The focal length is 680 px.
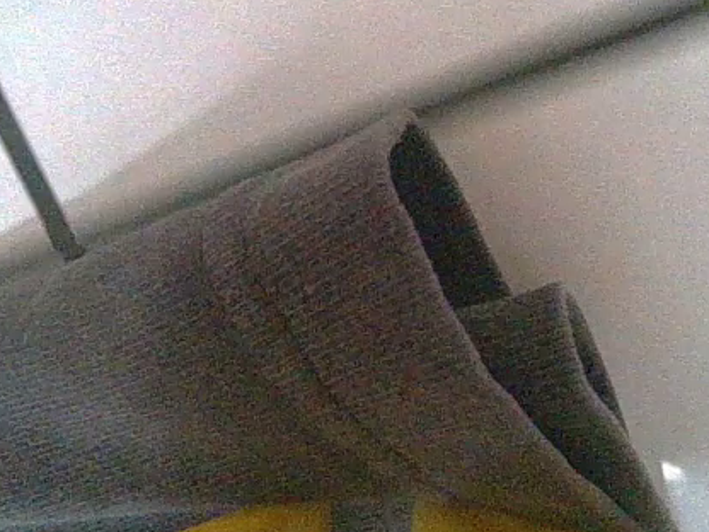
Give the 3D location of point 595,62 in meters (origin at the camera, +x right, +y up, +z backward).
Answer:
(0.025, 0.021, -0.069)

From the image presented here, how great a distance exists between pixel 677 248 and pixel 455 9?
0.035 meters

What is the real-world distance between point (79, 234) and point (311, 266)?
1.50 inches

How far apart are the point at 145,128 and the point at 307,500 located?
5.1 cm

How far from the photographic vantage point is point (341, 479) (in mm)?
83

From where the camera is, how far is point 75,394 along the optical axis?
0.088 m

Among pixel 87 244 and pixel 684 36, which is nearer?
pixel 684 36

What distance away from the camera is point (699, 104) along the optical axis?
0.067 metres

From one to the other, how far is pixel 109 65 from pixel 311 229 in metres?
0.034

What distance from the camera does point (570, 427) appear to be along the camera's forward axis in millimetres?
73

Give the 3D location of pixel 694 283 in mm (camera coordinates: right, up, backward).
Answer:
(38, -2, -73)

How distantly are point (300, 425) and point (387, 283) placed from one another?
0.074 feet

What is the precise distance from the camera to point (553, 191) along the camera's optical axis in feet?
0.243

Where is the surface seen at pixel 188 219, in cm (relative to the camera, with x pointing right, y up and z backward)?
(-2.0, 0.6, -8.0)

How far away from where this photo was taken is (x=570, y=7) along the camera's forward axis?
0.222 feet

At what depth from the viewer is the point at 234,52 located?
78 millimetres

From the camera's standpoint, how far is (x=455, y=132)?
74 millimetres

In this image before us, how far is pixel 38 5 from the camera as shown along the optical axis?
8.2 centimetres

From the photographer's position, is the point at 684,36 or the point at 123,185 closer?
the point at 684,36
